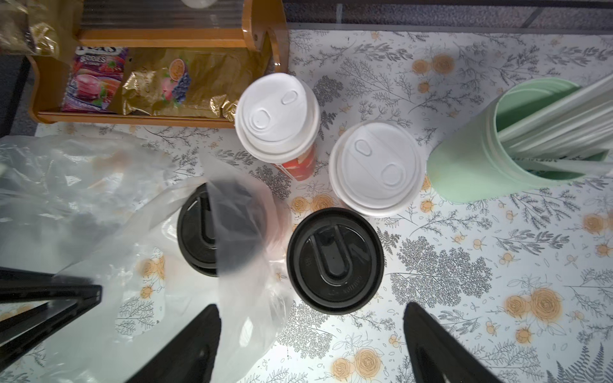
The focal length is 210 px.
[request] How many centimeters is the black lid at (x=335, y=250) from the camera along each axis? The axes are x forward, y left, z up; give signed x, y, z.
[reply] 18.5, -2.3, -4.6
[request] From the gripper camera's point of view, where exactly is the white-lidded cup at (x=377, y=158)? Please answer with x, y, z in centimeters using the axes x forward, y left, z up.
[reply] 19.7, -6.3, 2.9
